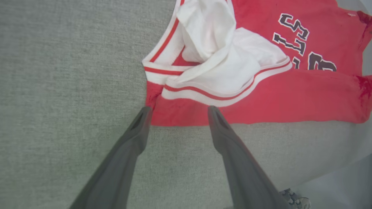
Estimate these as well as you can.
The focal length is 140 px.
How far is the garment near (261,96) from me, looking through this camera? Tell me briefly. I'd say 16.8 centimeters.
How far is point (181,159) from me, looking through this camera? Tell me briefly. I'd say 14.3 centimeters.
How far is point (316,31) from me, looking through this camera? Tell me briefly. I'd say 22.4 centimeters.
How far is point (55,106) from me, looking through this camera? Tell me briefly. I'd say 10.6 centimeters.
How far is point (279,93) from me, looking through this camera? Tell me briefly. I'd say 17.9 centimeters.
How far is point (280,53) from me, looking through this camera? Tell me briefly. I'd say 14.8 centimeters.
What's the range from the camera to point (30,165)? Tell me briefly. I'd estimate 10.0 centimeters.
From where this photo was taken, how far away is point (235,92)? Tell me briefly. Estimated at 12.7 centimeters.
